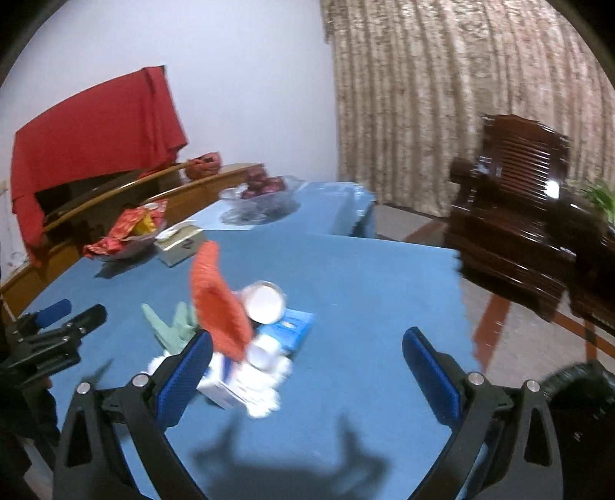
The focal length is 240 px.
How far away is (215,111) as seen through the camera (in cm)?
142.4

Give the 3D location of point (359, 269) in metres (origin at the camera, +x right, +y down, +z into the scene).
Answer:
(0.091, 0.012, 0.407)

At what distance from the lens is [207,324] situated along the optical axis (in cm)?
19.5

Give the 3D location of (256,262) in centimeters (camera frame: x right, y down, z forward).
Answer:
(-10.3, 0.0, 46.8)

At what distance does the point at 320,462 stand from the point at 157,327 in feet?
0.83

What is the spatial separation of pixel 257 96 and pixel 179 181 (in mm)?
956

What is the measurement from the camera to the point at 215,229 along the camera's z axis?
678 mm

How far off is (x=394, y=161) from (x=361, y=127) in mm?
509

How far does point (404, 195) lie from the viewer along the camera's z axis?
6.816 feet

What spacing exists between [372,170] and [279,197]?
189.1cm

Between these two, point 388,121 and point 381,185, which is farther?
point 381,185

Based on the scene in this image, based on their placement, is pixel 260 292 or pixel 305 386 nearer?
pixel 305 386

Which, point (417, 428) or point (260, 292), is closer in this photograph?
point (417, 428)

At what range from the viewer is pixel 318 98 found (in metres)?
1.99

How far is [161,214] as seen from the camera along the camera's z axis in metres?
0.61

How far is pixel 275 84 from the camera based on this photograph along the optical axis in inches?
64.46

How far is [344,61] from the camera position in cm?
180.7

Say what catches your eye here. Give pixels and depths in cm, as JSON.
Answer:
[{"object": "blue-and-white carton", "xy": [288, 331], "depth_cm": 27.4}, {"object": "white cup", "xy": [265, 302], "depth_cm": 28.0}]
